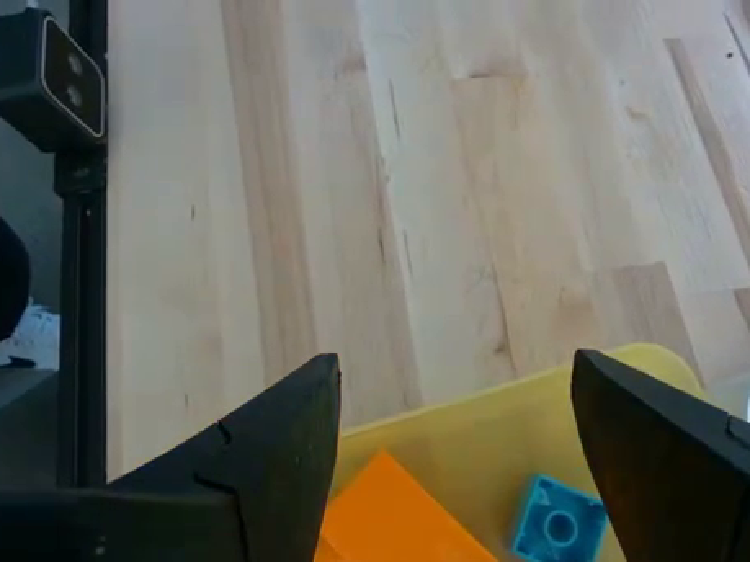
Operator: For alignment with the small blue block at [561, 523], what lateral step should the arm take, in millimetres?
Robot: right 46
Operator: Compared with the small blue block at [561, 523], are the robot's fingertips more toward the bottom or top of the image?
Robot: top
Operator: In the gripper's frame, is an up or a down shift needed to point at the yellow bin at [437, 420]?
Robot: down
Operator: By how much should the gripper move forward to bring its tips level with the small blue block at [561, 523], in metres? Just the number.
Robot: 0.068
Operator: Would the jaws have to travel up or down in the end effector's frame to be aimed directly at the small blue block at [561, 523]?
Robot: down
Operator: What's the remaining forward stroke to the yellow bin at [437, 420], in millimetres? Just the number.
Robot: 109
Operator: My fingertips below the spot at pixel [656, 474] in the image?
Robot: no
